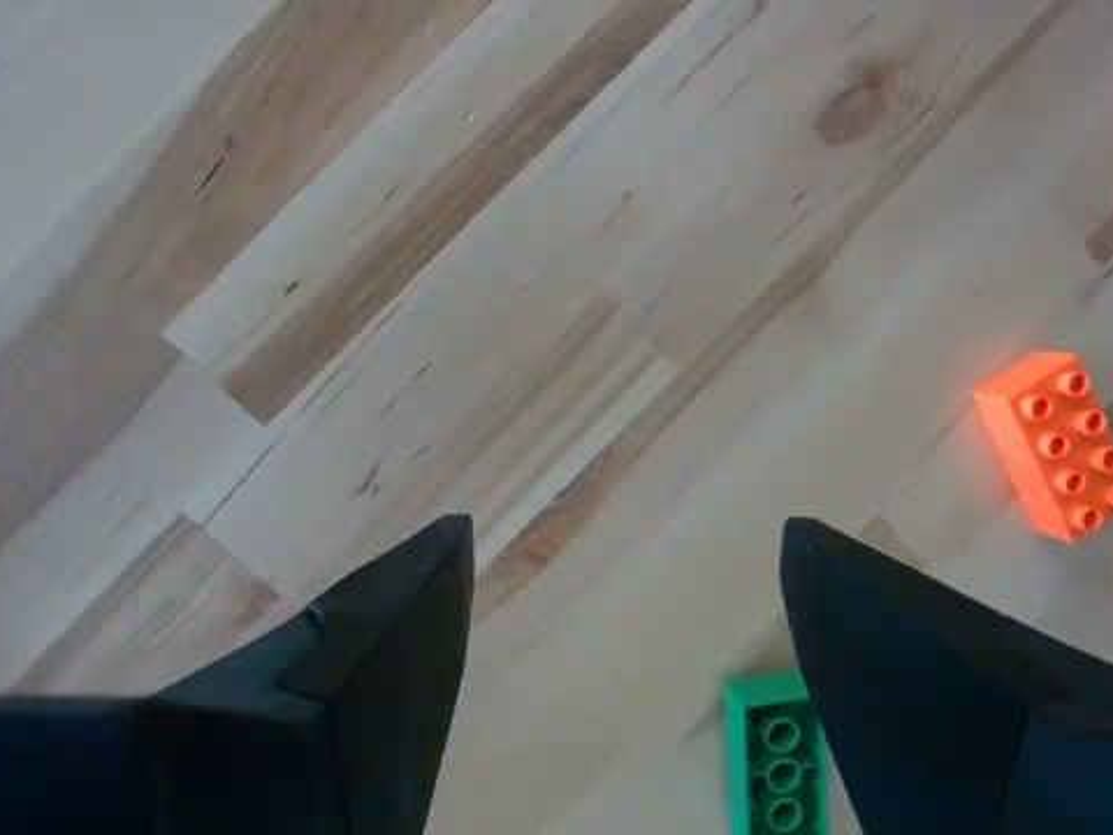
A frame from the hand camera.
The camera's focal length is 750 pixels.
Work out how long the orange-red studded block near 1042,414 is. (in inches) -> About 2.6 inches.
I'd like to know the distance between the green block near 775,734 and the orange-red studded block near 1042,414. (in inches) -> I'd say 6.0 inches.
